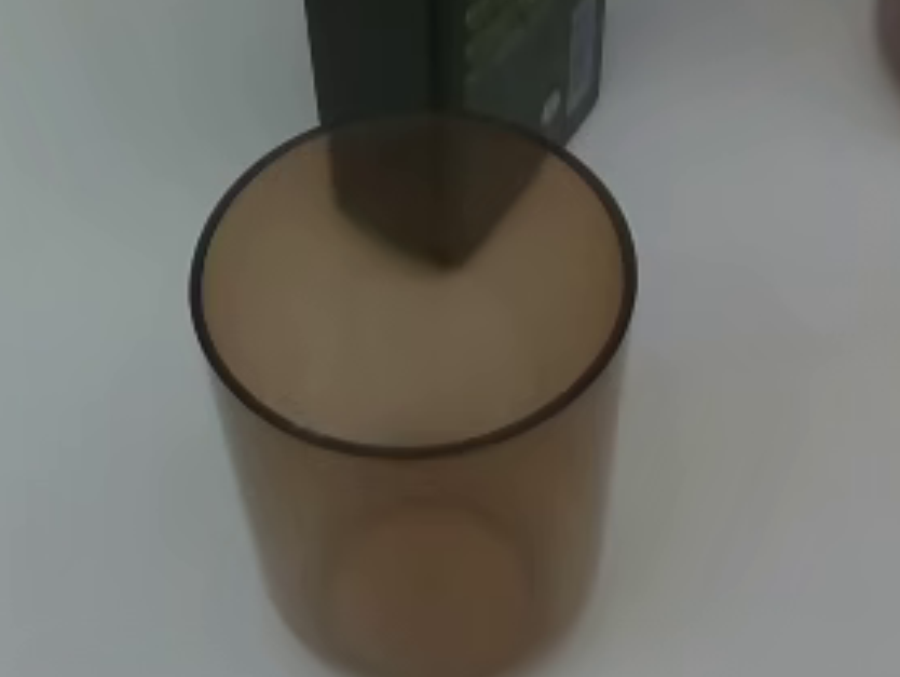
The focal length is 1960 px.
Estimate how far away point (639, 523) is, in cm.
39.4
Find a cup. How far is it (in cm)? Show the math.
Position in the image: (409, 283)
Endpoints: (358, 673), (437, 115)
Size in pixels = √((437 − 358)² + (673 − 115)²) = 564 px
Physical size ≈ 10.5 cm
Distance from the camera = focal length × physical size ÷ size in pixels = 1960 × 10.5 ÷ 564 = 36.5 cm
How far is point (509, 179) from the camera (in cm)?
34.4
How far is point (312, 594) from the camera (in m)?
0.357
